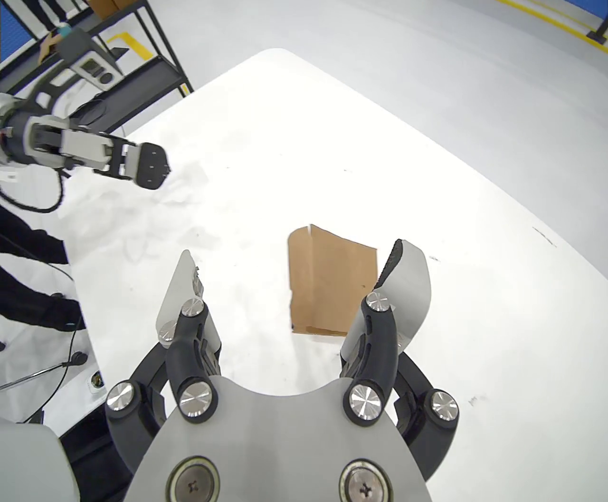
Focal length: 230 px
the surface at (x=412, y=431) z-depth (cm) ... 6.3
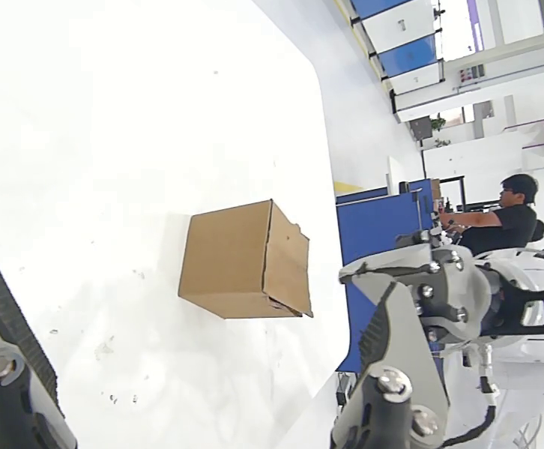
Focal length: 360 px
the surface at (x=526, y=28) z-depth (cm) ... 547.9
